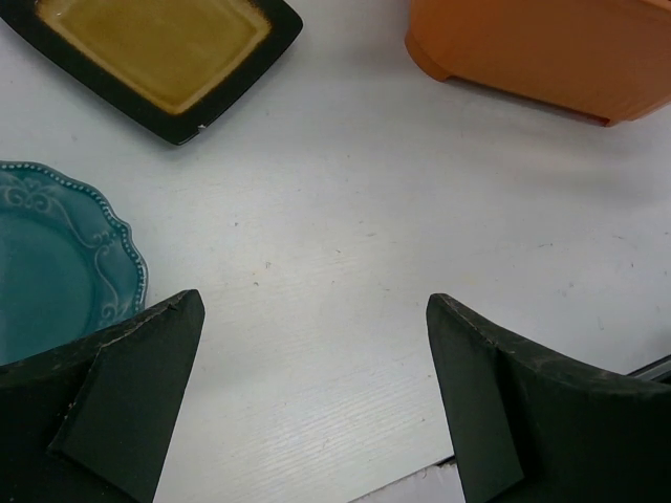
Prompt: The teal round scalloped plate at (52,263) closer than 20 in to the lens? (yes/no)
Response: Yes.

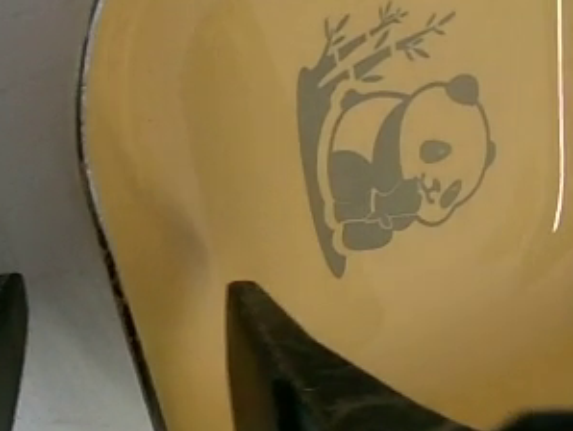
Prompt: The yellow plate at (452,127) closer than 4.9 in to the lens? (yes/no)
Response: No.

